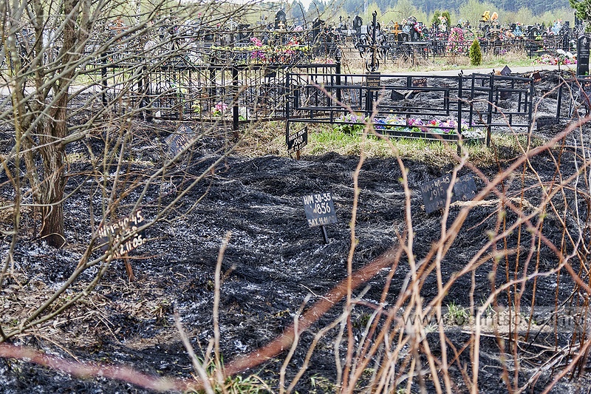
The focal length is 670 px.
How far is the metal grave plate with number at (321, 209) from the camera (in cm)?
541.4
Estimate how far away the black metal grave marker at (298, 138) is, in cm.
886.7
